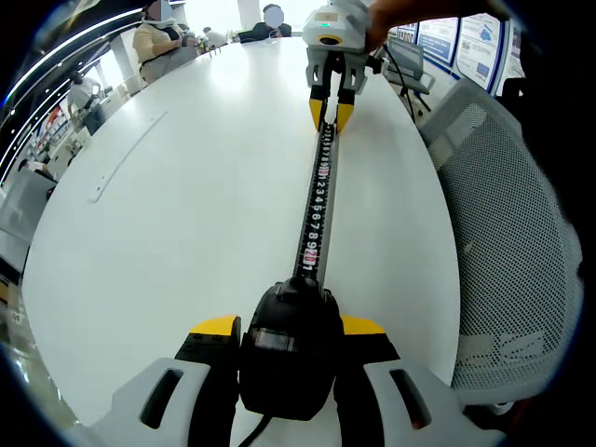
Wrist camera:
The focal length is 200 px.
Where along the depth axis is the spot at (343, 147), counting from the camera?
Somewhere near 25.8 centimetres.

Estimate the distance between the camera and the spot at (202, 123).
Around 31.6 centimetres.

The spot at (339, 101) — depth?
Close to 22.9 centimetres.

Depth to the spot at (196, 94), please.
About 41.4 centimetres.

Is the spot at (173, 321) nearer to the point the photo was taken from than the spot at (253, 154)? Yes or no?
Yes.

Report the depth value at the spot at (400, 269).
It's about 17.5 centimetres away.

